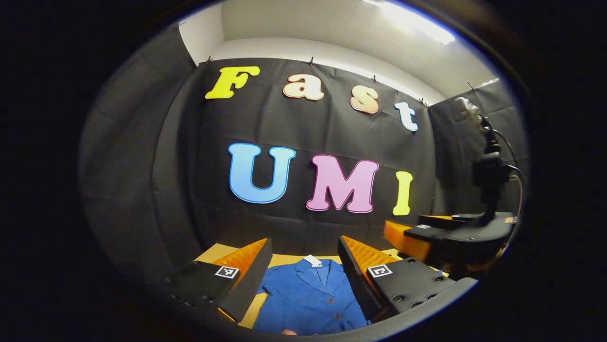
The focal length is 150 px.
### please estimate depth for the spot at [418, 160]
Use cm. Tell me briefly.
It's roughly 91.5 centimeters from the lens.

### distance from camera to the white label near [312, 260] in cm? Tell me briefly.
Maybe 67.9 centimeters.

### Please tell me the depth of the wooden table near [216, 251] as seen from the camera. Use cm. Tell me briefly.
Somewhere near 61.2 centimeters.

